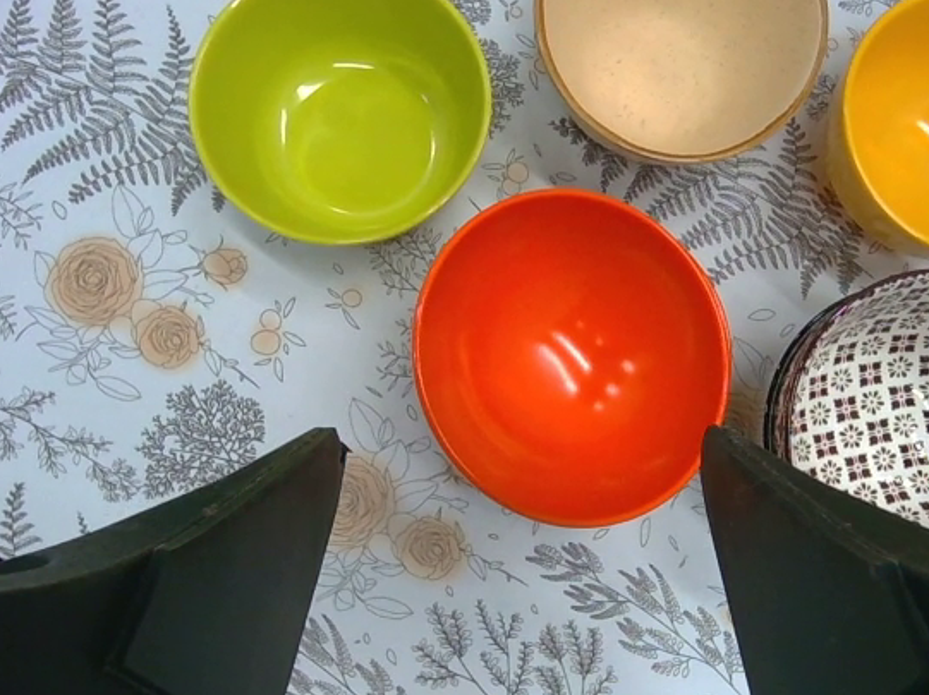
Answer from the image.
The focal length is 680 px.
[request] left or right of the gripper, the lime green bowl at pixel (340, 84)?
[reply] It's left for the lime green bowl at pixel (340, 84).
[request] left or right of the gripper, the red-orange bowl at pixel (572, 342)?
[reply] It's right for the red-orange bowl at pixel (572, 342).
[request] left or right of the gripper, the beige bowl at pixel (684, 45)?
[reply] It's right for the beige bowl at pixel (684, 45).
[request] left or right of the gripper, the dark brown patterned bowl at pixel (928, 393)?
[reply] It's right for the dark brown patterned bowl at pixel (928, 393).
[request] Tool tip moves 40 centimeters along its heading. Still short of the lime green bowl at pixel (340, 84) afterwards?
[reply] no
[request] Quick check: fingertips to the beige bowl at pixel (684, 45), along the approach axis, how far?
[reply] Close to 221 millimeters.
